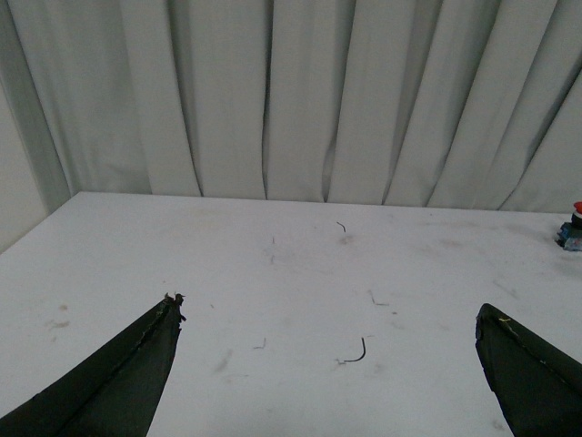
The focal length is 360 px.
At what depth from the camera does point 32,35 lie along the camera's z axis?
54.3 centimetres

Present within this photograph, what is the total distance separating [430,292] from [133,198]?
55.1cm

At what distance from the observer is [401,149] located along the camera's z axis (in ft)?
2.050

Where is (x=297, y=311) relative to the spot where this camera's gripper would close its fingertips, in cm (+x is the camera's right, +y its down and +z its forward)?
(-0.1, 9.0, 35.7)

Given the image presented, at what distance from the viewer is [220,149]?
2.114 feet

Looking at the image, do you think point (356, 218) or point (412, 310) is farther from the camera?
point (356, 218)

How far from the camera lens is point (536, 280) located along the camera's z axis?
53.0 cm

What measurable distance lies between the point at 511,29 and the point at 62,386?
0.642 m

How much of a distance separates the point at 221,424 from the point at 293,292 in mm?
195

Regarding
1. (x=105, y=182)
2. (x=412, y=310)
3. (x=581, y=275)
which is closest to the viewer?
(x=412, y=310)

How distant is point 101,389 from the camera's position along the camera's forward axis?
0.066 meters

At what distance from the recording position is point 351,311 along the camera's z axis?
0.462 metres

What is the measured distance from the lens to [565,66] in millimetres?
534

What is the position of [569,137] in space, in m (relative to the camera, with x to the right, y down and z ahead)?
(0.466, -0.145, 0.601)

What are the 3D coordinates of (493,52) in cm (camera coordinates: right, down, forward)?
(29.6, -25.1, 52.6)

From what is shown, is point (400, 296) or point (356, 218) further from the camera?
point (356, 218)

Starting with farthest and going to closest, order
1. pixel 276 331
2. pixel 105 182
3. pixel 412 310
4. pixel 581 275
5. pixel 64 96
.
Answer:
pixel 105 182 > pixel 64 96 > pixel 581 275 > pixel 412 310 > pixel 276 331

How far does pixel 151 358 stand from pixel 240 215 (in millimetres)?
576

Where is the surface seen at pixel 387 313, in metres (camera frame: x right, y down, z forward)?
(0.123, 0.114, 0.461)

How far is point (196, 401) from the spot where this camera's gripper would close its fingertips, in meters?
0.305

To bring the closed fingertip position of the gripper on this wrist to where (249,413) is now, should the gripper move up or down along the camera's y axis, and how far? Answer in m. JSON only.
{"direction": "down", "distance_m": 0.157}

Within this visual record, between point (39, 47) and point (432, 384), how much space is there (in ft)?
2.338

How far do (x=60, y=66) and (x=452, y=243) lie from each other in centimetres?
69.5

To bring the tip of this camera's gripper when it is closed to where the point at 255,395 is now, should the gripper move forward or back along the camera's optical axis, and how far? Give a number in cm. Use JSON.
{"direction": "forward", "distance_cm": 25.4}

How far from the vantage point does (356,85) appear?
56.1 cm

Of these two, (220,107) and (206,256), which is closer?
(206,256)

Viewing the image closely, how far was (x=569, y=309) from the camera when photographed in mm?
481
